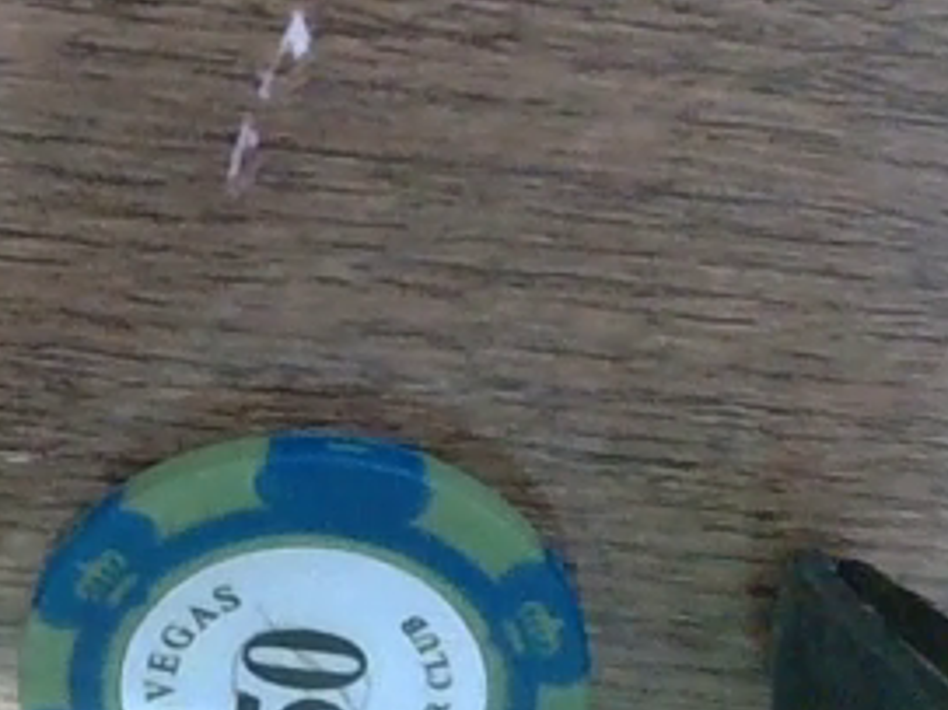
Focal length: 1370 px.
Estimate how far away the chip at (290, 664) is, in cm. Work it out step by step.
Physical span ≈ 3.9 cm
Edges: (22, 664), (589, 664)
Span in pixels = 589 - 22 = 567 px
Depth = focal length · physical span / span in pixels = 1370 · 3.9 / 567 = 9.4 cm
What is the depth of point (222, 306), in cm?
8.7
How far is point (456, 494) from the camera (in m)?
0.089
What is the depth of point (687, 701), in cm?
9.8
